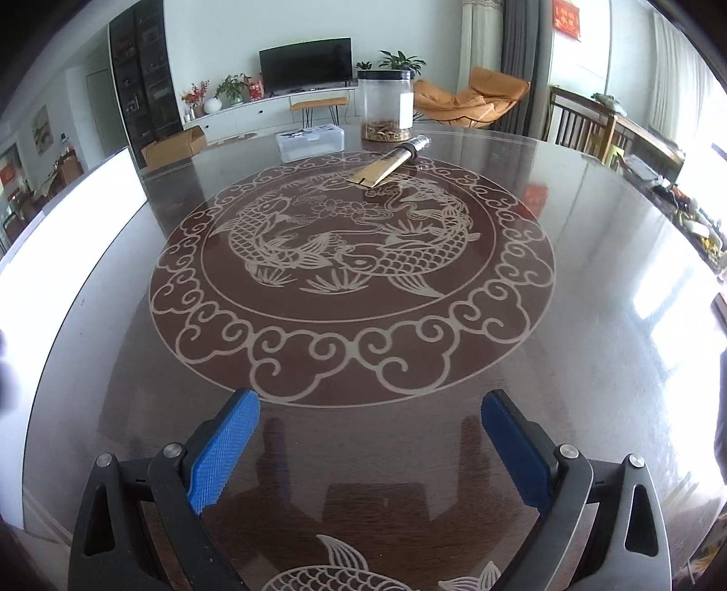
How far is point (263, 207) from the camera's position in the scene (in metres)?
0.24

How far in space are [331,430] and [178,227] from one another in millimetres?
266

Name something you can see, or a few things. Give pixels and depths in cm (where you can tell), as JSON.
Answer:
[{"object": "cluttered shelf", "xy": [636, 150]}, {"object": "dark round table", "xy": [136, 364], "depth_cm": 13.5}, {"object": "white box wall", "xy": [68, 227]}, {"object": "clear plastic box", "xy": [311, 142]}, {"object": "clear jar", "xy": [385, 109]}, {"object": "gold flat tube", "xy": [386, 166], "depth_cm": 26.9}]

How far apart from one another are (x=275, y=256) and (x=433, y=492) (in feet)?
0.58

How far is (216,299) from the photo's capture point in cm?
16.8

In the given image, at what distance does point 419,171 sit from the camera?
287 millimetres

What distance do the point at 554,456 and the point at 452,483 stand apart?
5.1cm

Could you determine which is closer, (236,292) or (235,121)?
(236,292)

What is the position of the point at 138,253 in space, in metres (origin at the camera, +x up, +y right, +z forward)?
(0.061, -0.241, 0.216)

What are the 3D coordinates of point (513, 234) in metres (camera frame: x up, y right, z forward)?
(0.066, 0.123, 0.208)

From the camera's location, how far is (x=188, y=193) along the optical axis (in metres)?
0.30

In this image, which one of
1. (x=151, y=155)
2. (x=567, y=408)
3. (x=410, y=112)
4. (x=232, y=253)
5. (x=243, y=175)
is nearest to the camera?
(x=567, y=408)

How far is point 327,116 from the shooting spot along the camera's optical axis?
6.979 feet

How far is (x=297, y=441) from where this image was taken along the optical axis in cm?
11.3

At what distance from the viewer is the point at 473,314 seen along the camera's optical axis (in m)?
0.15

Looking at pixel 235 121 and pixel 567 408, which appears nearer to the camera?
pixel 567 408

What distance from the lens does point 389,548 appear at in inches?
3.21
